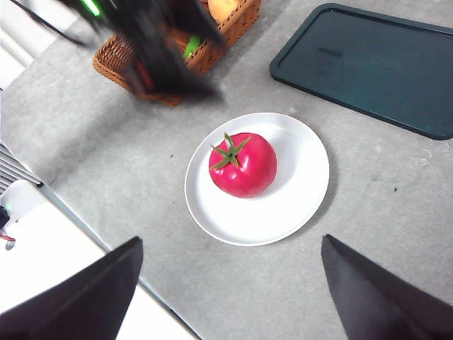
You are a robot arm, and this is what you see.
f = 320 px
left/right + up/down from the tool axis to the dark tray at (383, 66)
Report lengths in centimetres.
Right 20.1 cm / up 4.4 cm
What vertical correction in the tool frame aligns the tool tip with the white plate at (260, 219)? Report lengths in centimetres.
Down 12.3 cm
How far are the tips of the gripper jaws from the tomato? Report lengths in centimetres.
Approximately 23.1 cm
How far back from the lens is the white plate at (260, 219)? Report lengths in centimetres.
Approximately 38.2 cm
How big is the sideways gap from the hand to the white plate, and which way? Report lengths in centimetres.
Right 3.3 cm
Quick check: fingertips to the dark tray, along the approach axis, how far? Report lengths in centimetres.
Approximately 34.3 cm
